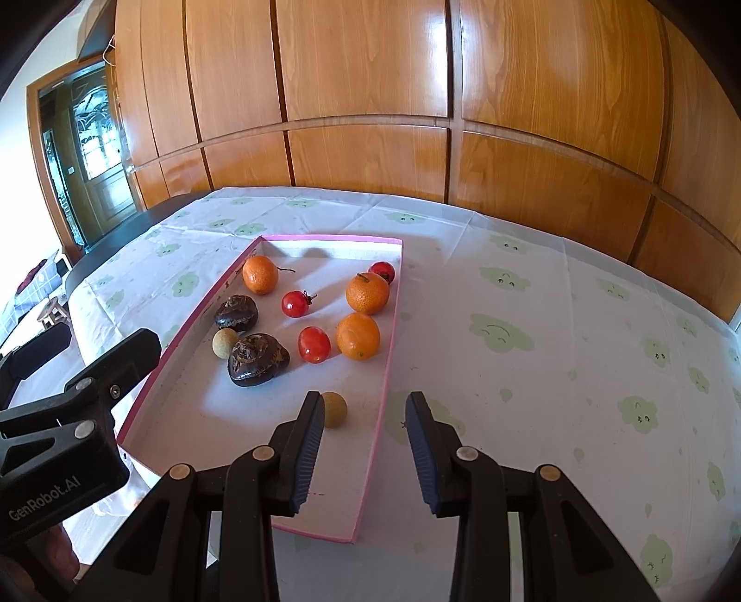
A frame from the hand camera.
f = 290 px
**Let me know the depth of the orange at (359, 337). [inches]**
8.4in

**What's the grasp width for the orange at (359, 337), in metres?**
0.033m

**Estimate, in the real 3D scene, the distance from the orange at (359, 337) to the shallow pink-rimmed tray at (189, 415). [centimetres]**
15.5cm

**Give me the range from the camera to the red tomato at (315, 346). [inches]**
8.5in

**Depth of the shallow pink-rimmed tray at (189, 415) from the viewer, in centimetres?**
19.2cm

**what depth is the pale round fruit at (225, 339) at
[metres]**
0.221m

